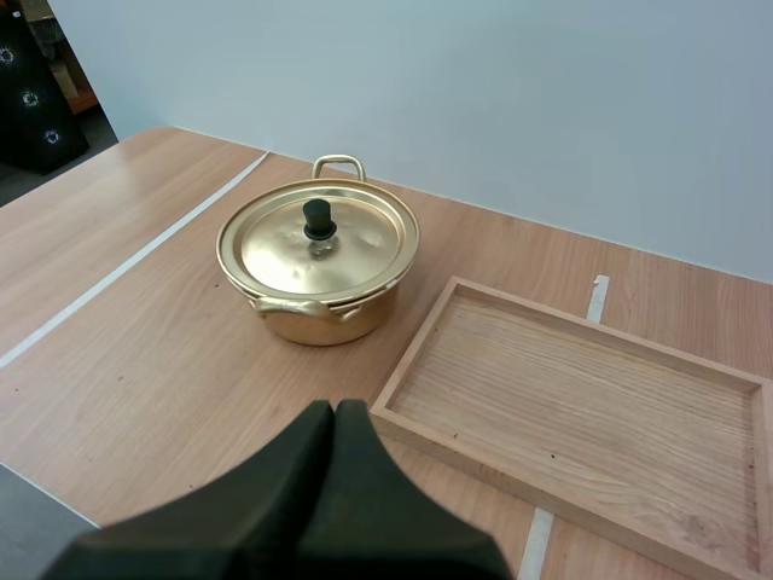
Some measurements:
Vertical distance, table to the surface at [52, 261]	0.000m
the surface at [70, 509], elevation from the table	0.000m
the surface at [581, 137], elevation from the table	0.107m
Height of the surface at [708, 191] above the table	0.082m
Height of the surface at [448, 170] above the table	0.037m
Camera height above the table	0.322m
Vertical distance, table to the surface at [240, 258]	0.069m
